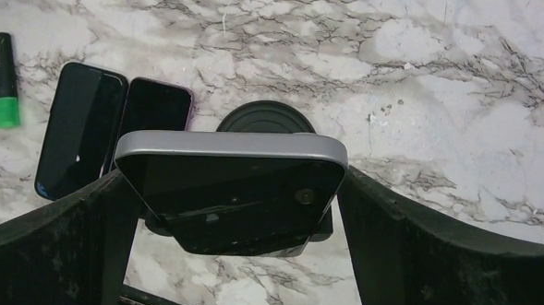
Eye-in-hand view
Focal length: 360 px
If x increases rightward in the image, is the image x of the green marker located at <4, 80> minus the image x of the phone located at <231, 181> negative or positive?

negative

A vertical partition drawn in the image halfway between the phone located at <231, 181> and the green marker located at <4, 80> splits the picture in two. Which part holds the green marker located at <4, 80>: right or left?

left

